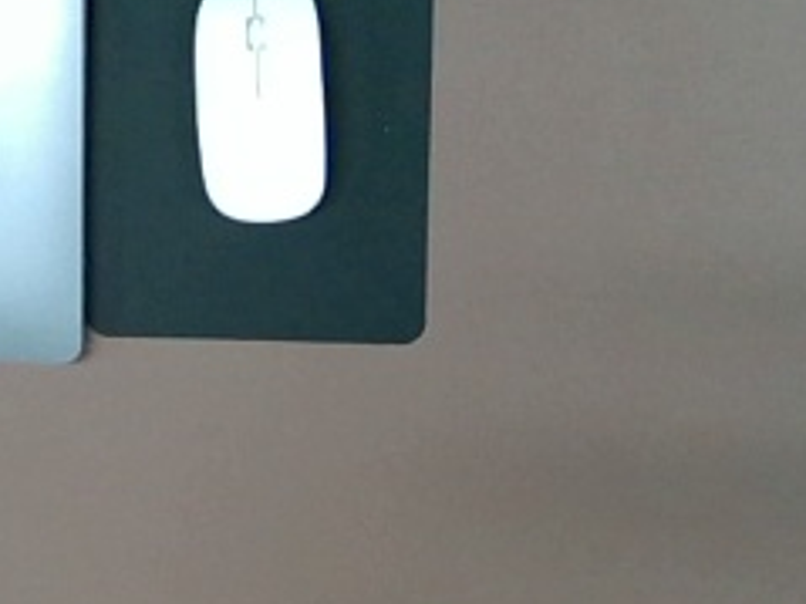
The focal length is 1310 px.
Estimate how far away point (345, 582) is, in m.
0.641
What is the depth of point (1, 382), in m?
0.648
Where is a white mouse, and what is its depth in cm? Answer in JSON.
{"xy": [257, 32], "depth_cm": 59.6}
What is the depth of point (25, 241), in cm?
62.9
